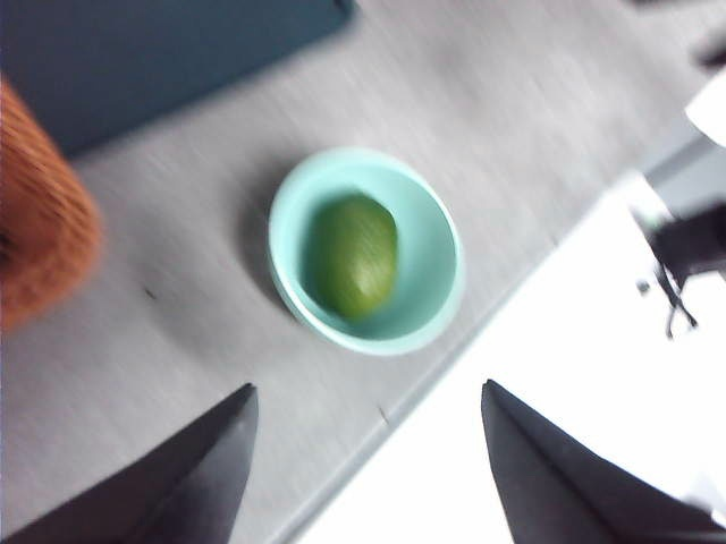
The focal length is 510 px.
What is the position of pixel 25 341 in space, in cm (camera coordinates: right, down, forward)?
(-17.4, 3.5, 26.0)

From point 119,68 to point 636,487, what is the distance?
1.135 ft

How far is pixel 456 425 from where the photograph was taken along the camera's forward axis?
0.357 metres

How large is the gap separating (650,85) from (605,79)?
0.077 meters

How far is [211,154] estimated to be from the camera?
12.98 inches

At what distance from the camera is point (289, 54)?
376 mm

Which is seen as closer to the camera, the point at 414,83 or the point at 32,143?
the point at 32,143

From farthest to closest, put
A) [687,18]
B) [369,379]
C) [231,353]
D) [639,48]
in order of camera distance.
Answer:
[687,18] → [639,48] → [369,379] → [231,353]

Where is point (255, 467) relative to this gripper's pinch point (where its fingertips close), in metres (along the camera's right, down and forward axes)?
(-0.066, 0.081, 0.169)

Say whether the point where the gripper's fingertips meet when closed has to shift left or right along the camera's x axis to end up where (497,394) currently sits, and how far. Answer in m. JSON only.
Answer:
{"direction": "right", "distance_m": 0.026}

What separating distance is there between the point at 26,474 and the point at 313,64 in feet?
1.023

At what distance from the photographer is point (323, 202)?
325mm

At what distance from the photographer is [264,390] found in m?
0.306

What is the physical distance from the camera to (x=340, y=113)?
38.3 cm

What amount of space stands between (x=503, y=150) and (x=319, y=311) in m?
0.235

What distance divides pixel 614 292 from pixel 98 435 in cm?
41.3

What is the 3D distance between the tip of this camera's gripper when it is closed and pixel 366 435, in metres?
0.216

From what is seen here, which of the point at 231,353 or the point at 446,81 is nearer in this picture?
the point at 231,353

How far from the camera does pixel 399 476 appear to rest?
32.9 centimetres

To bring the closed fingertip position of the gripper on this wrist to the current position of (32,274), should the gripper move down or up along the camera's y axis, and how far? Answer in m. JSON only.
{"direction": "up", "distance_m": 0.029}

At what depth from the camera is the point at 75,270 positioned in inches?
8.81

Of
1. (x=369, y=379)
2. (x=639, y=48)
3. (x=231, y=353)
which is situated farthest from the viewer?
(x=639, y=48)

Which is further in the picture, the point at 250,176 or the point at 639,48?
the point at 639,48

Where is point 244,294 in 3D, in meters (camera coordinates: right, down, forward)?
(-0.078, 0.013, 0.315)

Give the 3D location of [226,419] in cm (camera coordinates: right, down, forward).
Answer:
(-2.8, 2.9, 10.1)

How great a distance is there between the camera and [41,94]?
11.51 inches

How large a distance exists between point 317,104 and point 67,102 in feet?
0.519
